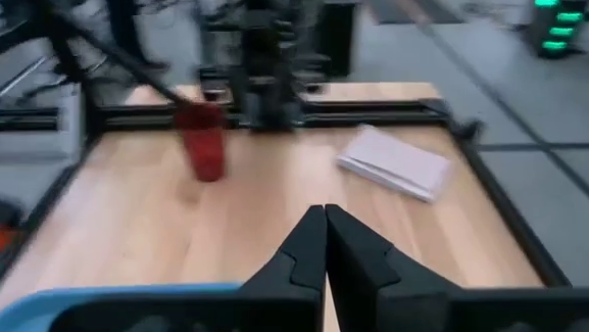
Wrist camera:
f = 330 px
Between the cup at column 204, row 141 and the point at column 310, row 74, the greater distance from the camera belongs to the cup at column 204, row 141.
Between the point at column 450, row 200 and the point at column 44, row 116, the greater distance from the camera belongs to the point at column 44, row 116.
Between the point at column 585, row 124 and the point at column 543, row 26, the greater distance from the camera belongs to the point at column 543, row 26.
Between the point at column 519, row 36 and the point at column 317, row 216, the greater distance from the camera belongs to the point at column 519, row 36.
The segment joining the cup at column 204, row 141 and the point at column 450, row 200 has a length of 42 cm.
